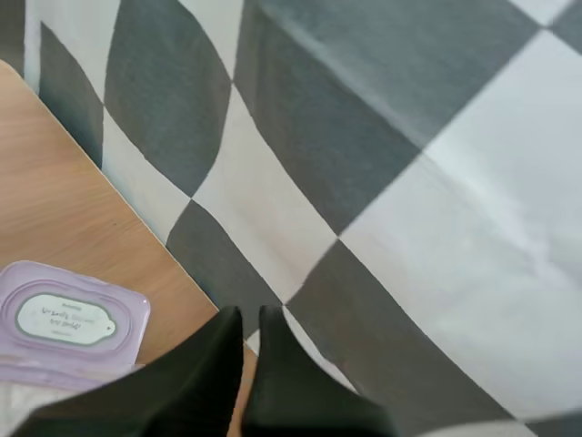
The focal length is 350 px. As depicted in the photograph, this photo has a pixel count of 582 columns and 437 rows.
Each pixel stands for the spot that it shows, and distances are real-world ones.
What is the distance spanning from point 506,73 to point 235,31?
190mm

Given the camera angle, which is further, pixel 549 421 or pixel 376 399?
pixel 376 399

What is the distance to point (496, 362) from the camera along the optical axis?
0.211 meters

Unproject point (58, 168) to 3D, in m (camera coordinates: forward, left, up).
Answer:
(0.438, 0.294, 0.067)

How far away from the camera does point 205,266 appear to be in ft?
1.379

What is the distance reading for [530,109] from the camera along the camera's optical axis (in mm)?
174

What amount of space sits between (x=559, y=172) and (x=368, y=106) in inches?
4.14

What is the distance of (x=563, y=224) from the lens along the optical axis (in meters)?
0.179

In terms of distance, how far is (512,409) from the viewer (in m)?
0.218

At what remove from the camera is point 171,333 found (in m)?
0.383

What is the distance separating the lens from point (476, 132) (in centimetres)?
18.7

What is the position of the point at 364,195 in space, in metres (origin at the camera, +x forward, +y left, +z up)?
(0.224, -0.045, 0.017)

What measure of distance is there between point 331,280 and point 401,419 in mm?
141

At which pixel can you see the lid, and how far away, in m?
[63,314], 0.273 m

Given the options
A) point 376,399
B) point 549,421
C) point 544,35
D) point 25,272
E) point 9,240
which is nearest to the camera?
point 544,35

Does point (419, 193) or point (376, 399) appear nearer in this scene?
point (419, 193)

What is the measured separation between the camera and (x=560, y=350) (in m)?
0.190
